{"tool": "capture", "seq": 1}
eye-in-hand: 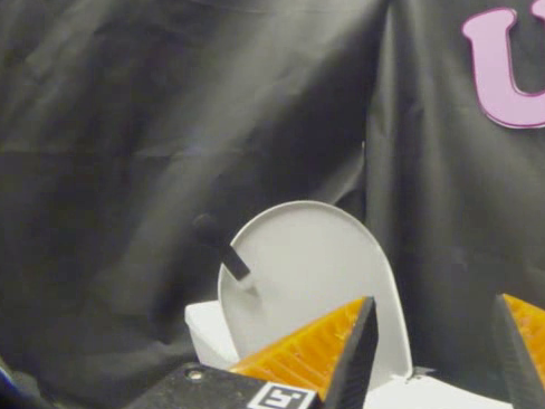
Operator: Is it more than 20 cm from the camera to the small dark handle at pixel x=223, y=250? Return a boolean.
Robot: true
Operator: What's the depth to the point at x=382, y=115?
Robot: 85.7 cm, roughly.
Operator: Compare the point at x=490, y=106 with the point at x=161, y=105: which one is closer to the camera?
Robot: Looks like the point at x=490, y=106.
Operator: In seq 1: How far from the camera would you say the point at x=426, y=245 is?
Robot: 76.8 cm, roughly.
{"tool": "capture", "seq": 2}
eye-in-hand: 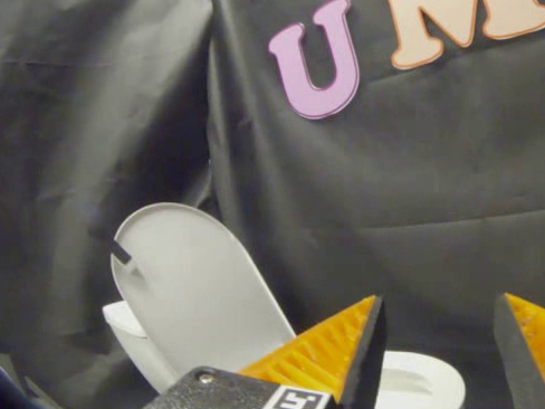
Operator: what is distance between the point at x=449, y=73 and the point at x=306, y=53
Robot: Close to 41.8 cm.
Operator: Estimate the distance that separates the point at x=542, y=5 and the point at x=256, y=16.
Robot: They're about 85.3 cm apart.
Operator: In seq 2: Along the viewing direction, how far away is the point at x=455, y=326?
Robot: Around 66.5 cm.
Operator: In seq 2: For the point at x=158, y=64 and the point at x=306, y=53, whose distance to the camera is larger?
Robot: The point at x=158, y=64, I'd say.
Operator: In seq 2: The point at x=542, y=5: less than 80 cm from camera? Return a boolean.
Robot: true
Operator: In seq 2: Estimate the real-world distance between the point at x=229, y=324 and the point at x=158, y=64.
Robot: Just about 88.0 cm.
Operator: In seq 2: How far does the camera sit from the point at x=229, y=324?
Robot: I'd say 78.4 cm.
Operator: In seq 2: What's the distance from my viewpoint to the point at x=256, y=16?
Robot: 101.3 cm, roughly.
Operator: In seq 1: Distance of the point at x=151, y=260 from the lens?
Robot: Estimated at 77.1 cm.
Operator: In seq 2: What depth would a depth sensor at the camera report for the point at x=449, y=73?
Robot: Roughly 60.0 cm from the viewpoint.
